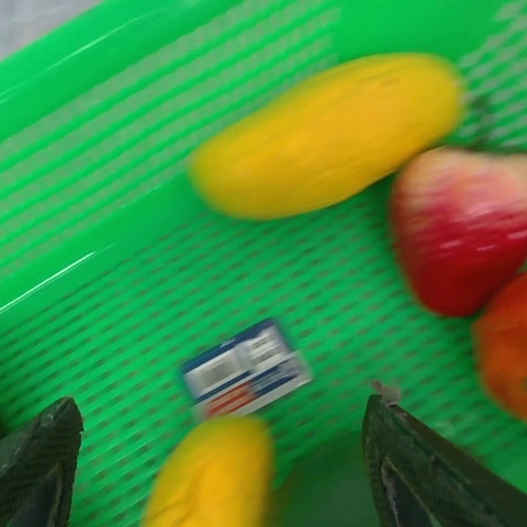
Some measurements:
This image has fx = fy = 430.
Question: Which way would you flick the orange fruit seen at [522, 373], left or right from the camera's view, to widen its gap to the small yellow fruit seen at [214, 467]?
Answer: right

Question: Is it wrong to say the orange fruit seen at [522, 373] isn't to the left of the small yellow fruit seen at [214, 467]?
Answer: no

Question: Cutting away the image from the top down, is the orange fruit seen at [522, 373] gone before the small yellow fruit seen at [214, 467]?
Answer: yes

